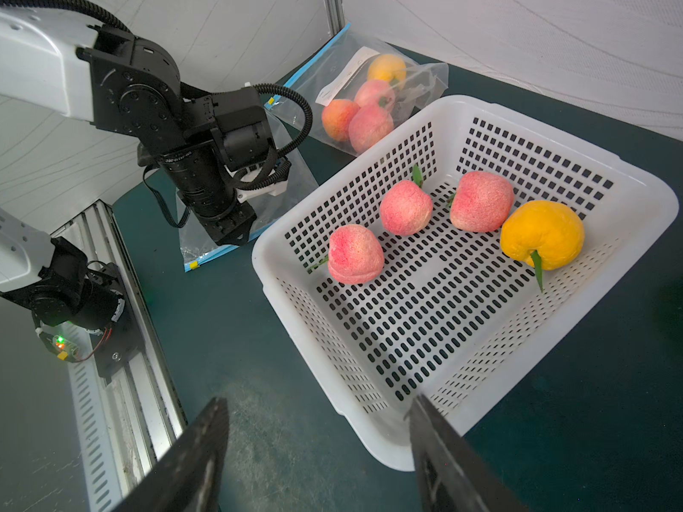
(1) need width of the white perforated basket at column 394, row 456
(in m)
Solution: 0.356m
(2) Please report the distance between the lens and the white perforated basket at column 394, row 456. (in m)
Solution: 0.216m
